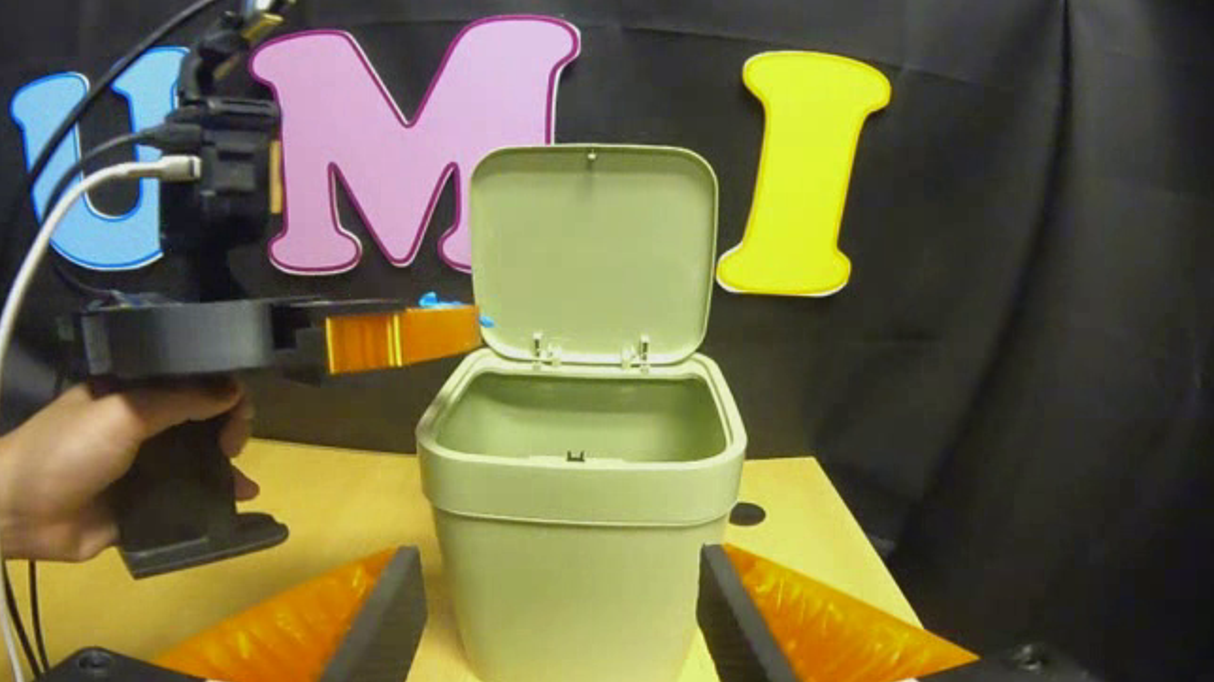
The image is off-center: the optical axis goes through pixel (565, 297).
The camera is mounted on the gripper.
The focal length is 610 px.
**Suppose the camera sits at the origin with axes x forward, y left, z up. Where, in inches, is the lid?**
(18.5, -0.9, 3.2)

